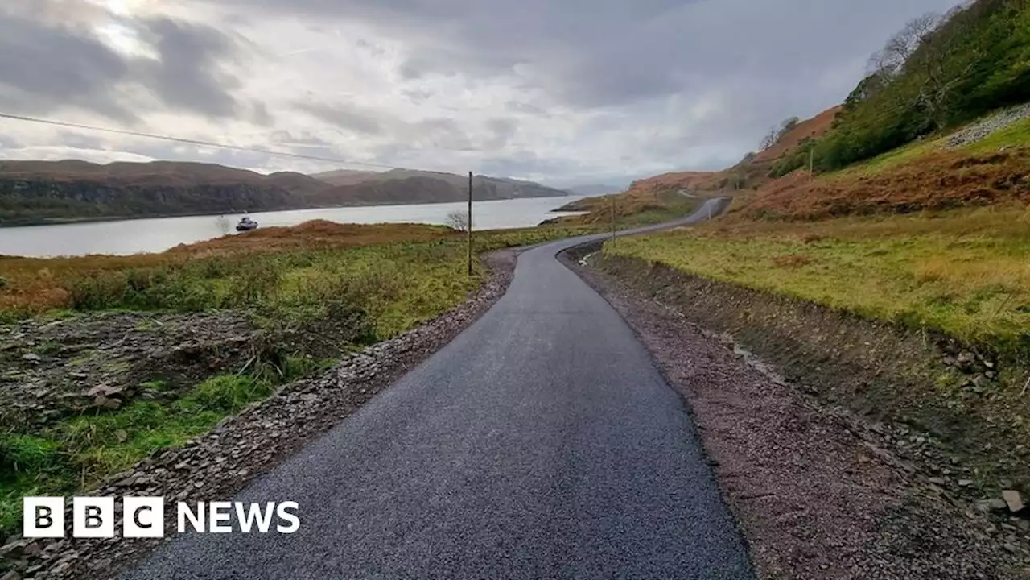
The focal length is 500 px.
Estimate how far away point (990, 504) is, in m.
5.801
